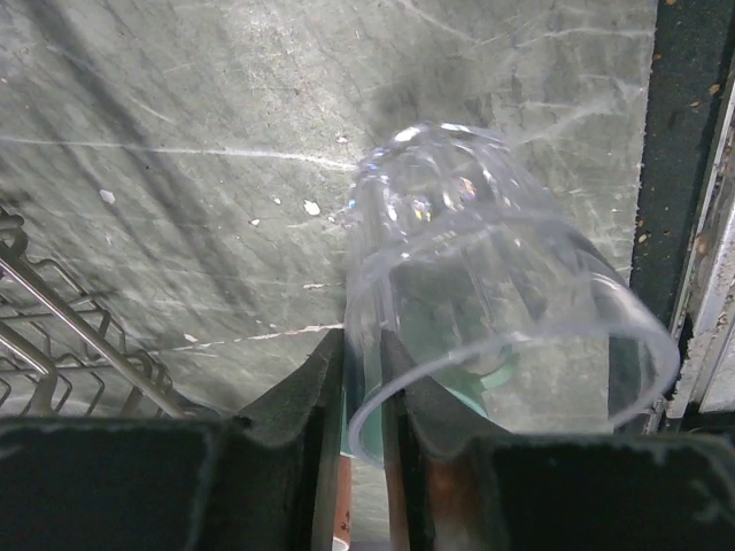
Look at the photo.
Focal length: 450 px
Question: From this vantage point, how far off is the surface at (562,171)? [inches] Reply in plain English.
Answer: It's roughly 7.0 inches from the lens.

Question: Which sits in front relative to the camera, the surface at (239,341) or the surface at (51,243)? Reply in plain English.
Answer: Should be the surface at (51,243).

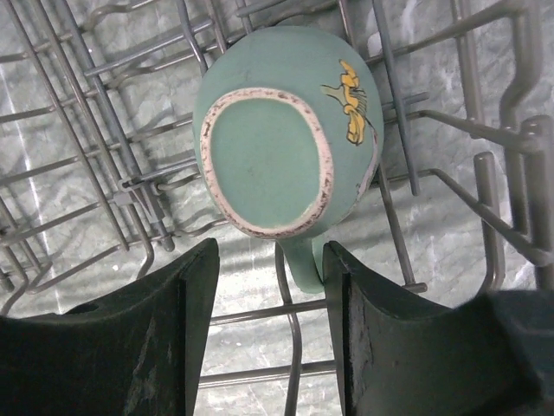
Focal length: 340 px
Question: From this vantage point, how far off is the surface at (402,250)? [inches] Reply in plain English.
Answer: It's roughly 7.4 inches from the lens.

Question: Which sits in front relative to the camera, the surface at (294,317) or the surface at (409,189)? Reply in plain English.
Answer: Should be the surface at (409,189).

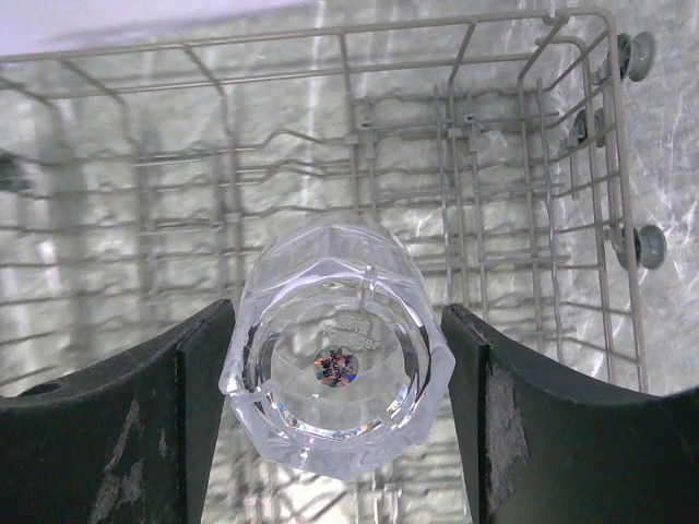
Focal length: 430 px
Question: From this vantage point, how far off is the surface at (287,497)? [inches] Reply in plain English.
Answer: It's roughly 14.1 inches from the lens.

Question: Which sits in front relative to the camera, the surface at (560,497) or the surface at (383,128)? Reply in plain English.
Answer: Should be the surface at (560,497).

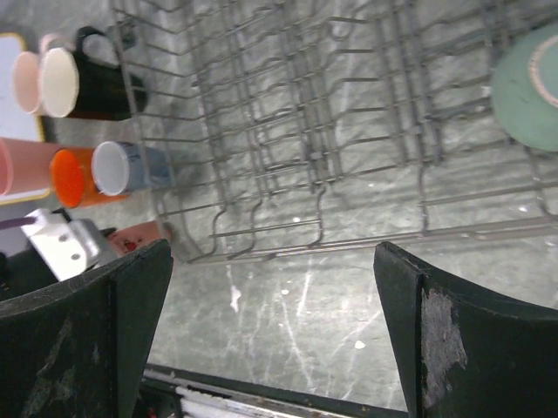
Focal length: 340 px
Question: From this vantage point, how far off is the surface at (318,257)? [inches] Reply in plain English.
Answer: It's roughly 15.7 inches from the lens.

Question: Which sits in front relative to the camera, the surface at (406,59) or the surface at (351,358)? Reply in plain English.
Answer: Should be the surface at (406,59).

